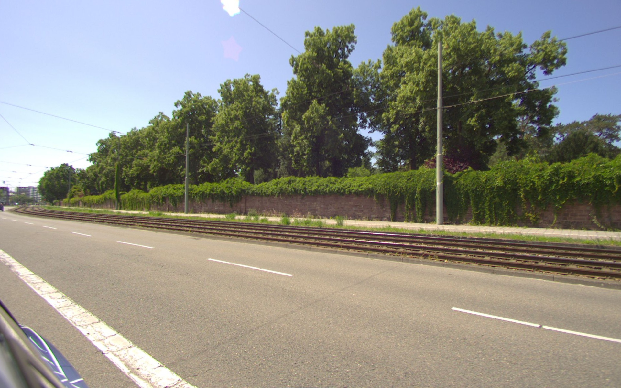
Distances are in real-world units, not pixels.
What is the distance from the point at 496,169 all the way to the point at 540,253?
8.75 metres

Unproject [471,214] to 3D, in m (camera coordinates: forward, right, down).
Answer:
(18.16, 9.32, 1.16)

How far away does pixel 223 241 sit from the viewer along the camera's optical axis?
12.8m

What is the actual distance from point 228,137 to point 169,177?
18235mm

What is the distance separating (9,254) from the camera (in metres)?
9.31

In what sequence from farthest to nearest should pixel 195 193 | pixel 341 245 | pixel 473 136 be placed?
1. pixel 195 193
2. pixel 473 136
3. pixel 341 245

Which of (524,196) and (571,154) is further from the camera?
(571,154)

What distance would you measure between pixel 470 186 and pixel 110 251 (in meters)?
17.3

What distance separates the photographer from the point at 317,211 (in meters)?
25.2

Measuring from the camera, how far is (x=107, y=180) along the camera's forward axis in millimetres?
70859

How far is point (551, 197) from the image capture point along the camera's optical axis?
1567 cm

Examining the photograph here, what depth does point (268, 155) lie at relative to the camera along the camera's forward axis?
39617 mm

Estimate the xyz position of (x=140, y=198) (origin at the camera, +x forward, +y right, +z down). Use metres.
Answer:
(47.41, -24.23, 0.74)

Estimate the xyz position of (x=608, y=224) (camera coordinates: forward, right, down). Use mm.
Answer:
(14504, 13611, 1390)

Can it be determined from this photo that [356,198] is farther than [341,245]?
Yes

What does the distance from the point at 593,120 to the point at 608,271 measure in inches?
2660

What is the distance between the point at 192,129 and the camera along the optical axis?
1644 inches

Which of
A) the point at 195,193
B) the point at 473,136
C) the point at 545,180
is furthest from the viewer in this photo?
the point at 195,193

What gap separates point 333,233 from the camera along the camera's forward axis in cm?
1654

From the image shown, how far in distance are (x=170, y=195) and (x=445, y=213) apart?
31.9 metres

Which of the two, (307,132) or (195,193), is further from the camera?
(195,193)

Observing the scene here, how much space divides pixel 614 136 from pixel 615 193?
186ft

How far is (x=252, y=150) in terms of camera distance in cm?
3296
